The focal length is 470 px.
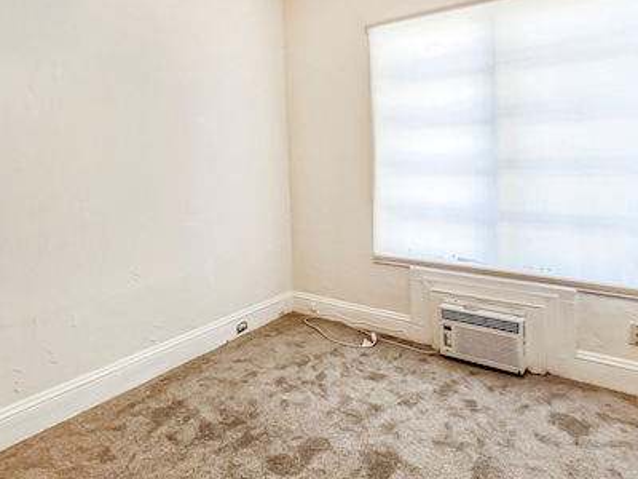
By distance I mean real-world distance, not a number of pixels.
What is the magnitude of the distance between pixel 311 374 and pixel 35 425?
1.39 metres

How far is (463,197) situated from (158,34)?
203cm

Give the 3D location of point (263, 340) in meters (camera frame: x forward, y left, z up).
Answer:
(3.19, 0.38, -0.68)

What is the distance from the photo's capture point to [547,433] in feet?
7.04

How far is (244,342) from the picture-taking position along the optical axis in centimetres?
317

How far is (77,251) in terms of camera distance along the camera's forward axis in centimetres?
226

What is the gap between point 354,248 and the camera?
3.42 m

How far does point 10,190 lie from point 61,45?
0.73 m

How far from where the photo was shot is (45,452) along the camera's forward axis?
6.57 feet

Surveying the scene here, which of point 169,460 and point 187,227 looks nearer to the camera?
point 169,460

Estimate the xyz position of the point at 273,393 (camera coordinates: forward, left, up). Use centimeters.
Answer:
(250, 25, -81)

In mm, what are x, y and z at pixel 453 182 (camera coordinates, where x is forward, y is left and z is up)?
(2950, -825, 353)

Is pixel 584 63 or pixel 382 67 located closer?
pixel 584 63

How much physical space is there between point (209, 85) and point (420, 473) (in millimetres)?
2418

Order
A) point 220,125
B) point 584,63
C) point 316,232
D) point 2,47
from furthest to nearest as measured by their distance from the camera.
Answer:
point 316,232
point 220,125
point 584,63
point 2,47

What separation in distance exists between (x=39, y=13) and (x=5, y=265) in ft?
3.76

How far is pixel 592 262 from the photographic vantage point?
100 inches

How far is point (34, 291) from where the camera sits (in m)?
2.10

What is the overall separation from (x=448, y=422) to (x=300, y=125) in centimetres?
227

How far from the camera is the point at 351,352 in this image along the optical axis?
3.02 m

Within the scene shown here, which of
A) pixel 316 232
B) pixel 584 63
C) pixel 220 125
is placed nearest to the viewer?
pixel 584 63

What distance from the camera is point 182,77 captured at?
275cm
